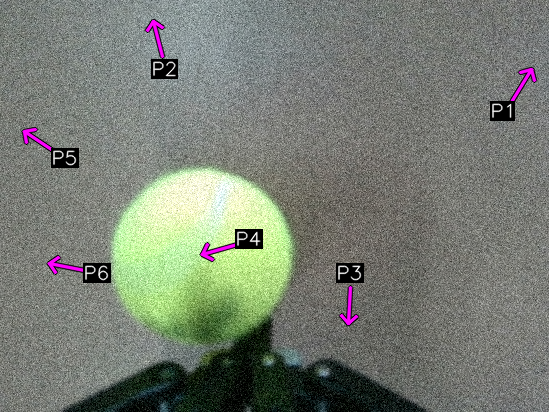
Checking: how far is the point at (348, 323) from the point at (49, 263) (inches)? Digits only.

6.2

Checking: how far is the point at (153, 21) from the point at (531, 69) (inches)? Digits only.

7.2

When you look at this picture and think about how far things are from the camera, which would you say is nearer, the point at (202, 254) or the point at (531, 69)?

point at (202, 254)

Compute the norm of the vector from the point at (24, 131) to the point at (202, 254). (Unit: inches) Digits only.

4.2

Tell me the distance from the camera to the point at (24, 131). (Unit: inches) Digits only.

6.1

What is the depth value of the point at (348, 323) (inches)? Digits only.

7.0

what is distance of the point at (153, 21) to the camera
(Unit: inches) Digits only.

5.9

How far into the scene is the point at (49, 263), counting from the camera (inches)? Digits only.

6.5

